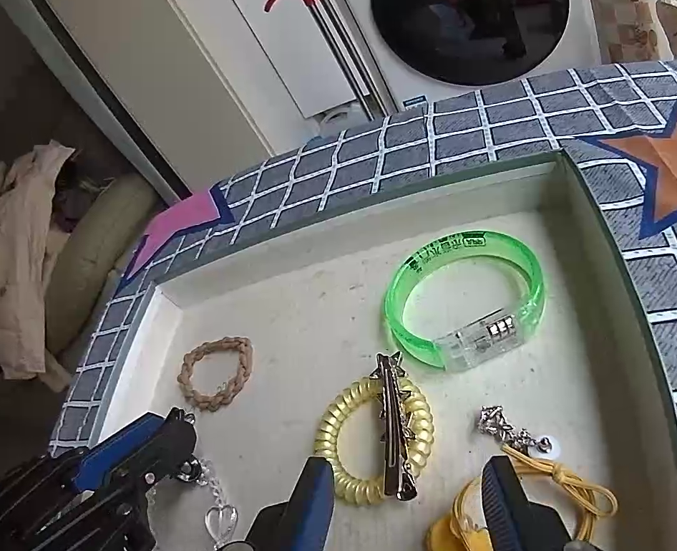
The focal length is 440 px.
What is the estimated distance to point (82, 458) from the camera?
0.17 metres

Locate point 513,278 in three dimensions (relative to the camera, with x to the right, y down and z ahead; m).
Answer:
(0.083, 0.000, 0.199)

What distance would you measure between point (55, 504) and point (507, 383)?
0.21 metres

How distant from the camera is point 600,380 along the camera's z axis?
0.14 metres

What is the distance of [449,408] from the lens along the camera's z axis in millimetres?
169

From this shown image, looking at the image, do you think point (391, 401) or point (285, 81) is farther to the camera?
point (285, 81)

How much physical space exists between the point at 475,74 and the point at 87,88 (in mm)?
987

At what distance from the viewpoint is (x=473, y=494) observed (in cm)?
13.6

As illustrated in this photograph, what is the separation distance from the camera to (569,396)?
147 mm

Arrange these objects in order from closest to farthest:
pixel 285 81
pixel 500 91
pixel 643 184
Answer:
pixel 643 184, pixel 500 91, pixel 285 81

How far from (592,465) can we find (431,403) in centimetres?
7.1

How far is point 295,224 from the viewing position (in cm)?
26.3

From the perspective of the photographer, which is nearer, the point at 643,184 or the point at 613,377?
the point at 613,377

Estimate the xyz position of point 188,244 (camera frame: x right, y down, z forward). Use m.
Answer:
(-0.145, -0.034, 0.411)

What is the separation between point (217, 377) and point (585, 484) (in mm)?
205

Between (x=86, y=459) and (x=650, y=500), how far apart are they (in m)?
0.23

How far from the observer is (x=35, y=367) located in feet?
2.97

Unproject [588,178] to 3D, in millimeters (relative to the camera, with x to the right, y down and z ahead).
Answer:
(142, -63, 224)

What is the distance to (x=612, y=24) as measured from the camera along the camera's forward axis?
0.89 metres

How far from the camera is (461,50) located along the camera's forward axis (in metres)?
1.02

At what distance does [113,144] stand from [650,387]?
1.27 metres

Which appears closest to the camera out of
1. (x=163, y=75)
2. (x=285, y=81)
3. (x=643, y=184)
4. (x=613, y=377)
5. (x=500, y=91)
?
(x=613, y=377)

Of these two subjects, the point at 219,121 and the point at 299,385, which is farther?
the point at 219,121
